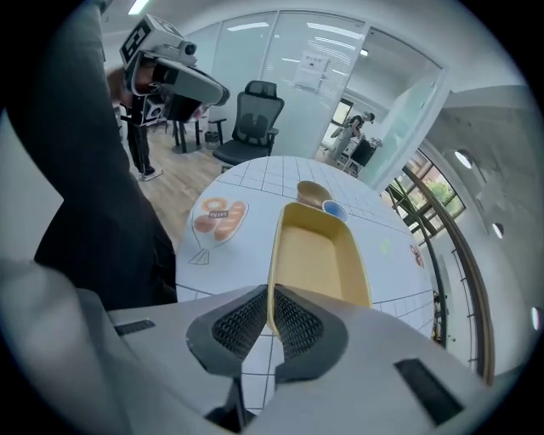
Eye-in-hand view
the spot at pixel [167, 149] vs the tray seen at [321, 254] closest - The tray seen at [321, 254].
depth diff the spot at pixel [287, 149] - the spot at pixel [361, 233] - 137.4 centimetres.
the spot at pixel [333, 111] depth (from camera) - 116.3 centimetres.
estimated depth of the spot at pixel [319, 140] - 147.7 centimetres.
